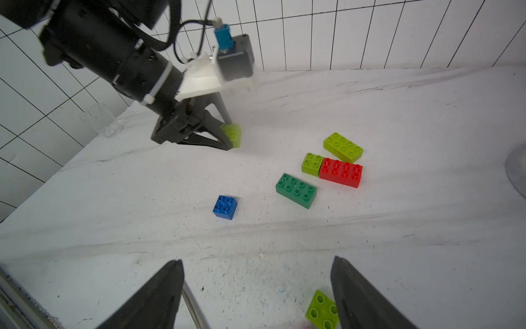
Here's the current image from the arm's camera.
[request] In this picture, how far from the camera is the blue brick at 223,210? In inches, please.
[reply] 12.3 inches
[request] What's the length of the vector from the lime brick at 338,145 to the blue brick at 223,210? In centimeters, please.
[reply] 24.0 centimeters
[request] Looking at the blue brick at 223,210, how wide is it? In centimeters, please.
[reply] 3.5 centimeters
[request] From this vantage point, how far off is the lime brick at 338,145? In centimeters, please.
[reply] 34.9 centimeters
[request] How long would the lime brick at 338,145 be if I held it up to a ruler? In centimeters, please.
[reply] 6.7 centimeters
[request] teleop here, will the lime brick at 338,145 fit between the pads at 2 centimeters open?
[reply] No
